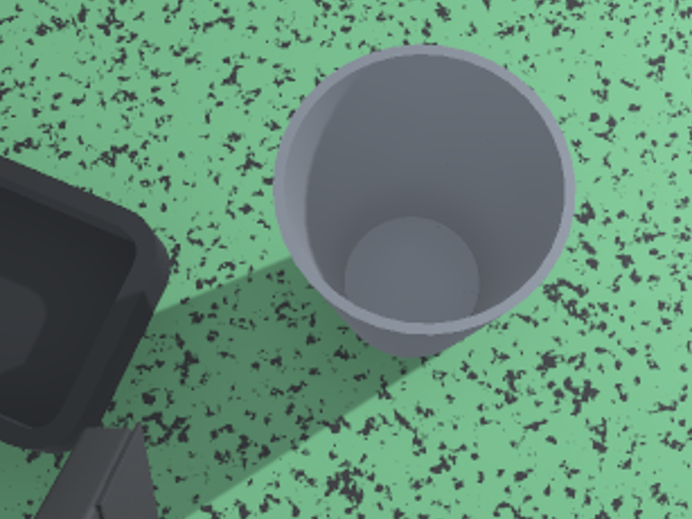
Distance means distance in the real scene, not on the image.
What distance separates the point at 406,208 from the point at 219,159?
78mm

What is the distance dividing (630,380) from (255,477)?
148 millimetres

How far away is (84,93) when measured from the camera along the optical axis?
0.396 meters

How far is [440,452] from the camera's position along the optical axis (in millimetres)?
353

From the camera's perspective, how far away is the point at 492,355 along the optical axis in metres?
0.363

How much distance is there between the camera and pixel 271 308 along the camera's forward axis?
37.0 centimetres

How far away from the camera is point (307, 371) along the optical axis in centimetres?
36.3

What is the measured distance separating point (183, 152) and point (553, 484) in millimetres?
194

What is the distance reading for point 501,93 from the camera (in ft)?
0.907

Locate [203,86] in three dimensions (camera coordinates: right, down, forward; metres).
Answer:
(-0.056, -0.068, 0.395)

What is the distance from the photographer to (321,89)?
0.271 meters

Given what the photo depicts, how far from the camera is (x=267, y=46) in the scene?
15.72 inches

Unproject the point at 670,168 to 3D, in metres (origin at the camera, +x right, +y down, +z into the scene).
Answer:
(0.131, -0.037, 0.380)

